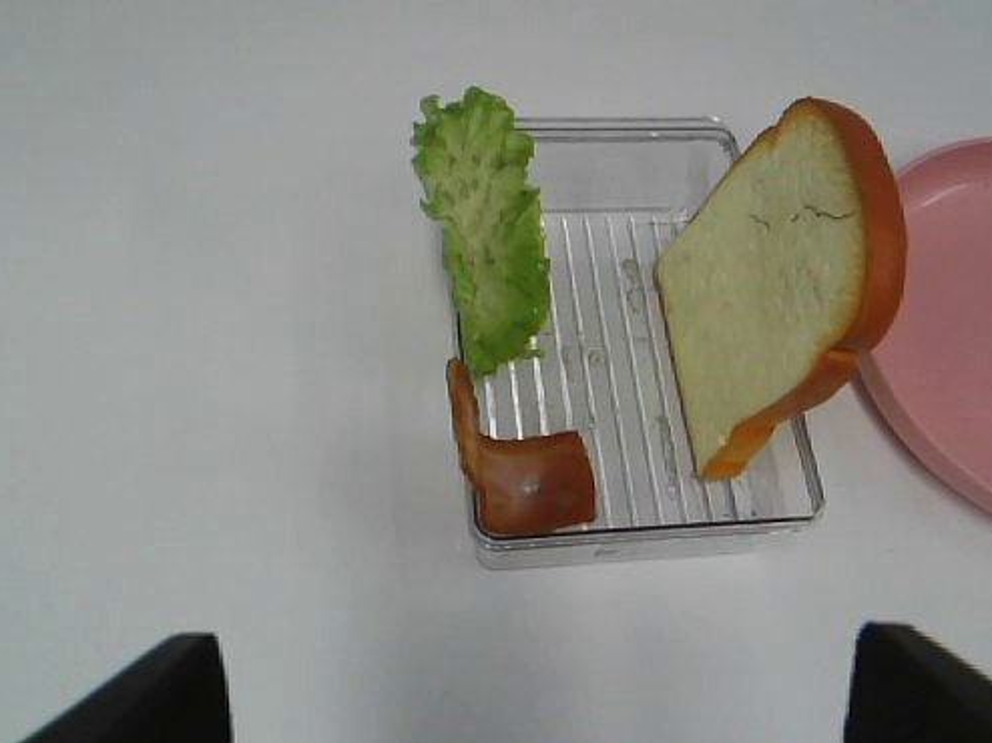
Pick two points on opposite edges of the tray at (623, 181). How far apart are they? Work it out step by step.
Real size ≈ 19.0 cm
Edge pixels: (617, 122), (649, 557)
Size in pixels = sqrt((649 - 617)^2 + (557 - 122)^2) = 436 px
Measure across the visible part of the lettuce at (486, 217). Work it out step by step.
Real size ≈ 10.9 cm
Edge pixels: (462, 97), (514, 357)
Size in pixels = sqrt((514 - 462)^2 + (357 - 97)^2) = 265 px
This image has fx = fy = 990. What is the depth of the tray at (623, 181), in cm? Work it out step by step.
Depth = focal length * real size / size in pixels = 990 * 19.0 / 436 = 43.1 cm
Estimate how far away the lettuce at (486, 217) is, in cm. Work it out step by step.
Depth = focal length * real size / size in pixels = 990 * 10.9 / 265 = 40.7 cm
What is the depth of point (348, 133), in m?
0.473
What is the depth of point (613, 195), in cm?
47.1
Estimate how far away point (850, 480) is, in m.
0.434
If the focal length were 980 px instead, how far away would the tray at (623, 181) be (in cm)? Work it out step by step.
Depth = focal length * real size / size in pixels = 980 * 19.0 / 436 = 42.7 cm
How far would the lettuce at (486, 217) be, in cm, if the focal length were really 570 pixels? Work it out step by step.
Depth = focal length * real size / size in pixels = 570 * 10.9 / 265 = 23.4 cm
